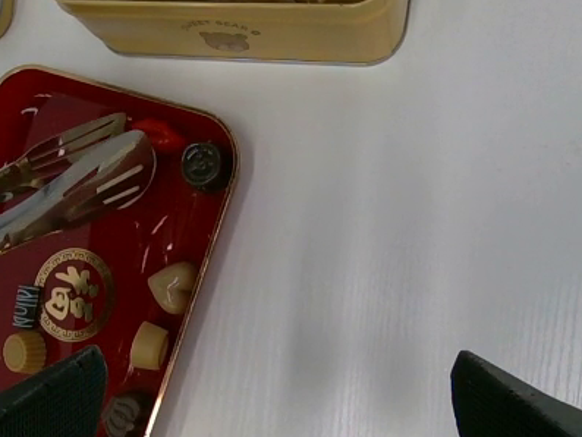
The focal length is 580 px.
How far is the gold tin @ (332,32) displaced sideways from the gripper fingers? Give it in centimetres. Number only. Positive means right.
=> 2.4
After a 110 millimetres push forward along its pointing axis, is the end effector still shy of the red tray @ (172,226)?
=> yes
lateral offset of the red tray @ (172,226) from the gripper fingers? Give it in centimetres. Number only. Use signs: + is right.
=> -6.3
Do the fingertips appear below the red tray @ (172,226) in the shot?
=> yes
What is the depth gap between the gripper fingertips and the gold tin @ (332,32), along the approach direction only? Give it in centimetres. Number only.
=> 19.1
